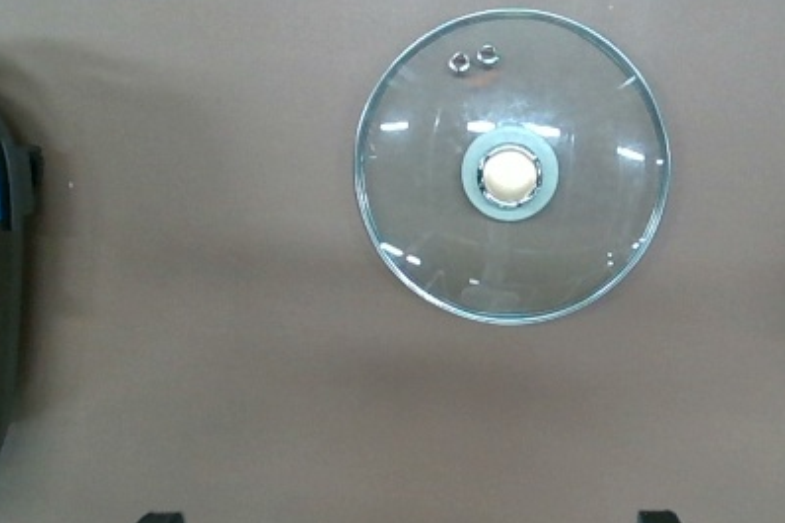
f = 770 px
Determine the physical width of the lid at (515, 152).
24.1 centimetres
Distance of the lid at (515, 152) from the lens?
56.6 centimetres
